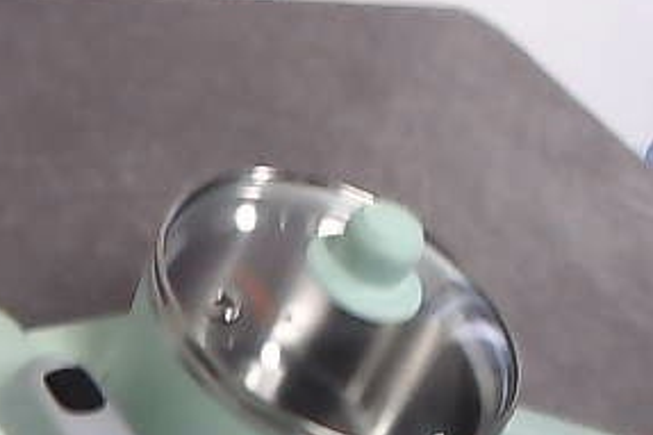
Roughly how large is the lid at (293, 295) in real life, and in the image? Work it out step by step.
Physical size ≈ 15.2 cm
Edges: (167, 223), (505, 416)
Size in the image = √((505 − 167)² + (416 − 223)²) = 389 px
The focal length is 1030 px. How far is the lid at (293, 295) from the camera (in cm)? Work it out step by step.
Distance = focal length × physical size / size in the image = 1030 × 15.2 / 389 = 40.2 cm
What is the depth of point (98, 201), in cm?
63.2
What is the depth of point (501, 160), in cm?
91.0
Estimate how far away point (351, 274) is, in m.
0.388
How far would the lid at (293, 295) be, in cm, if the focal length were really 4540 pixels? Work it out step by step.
Distance = focal length × physical size / size in the image = 4540 × 15.2 / 389 = 177.4 cm
